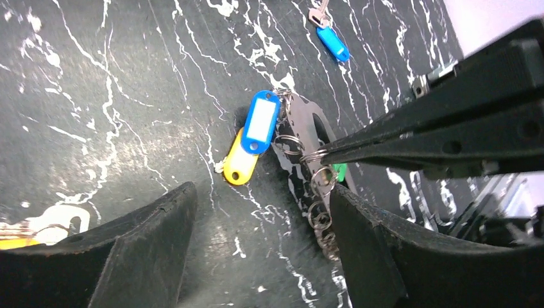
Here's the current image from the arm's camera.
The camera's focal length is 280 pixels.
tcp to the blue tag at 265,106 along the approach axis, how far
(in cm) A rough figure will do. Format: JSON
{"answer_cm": 7}
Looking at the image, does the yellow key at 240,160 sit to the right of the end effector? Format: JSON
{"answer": false}
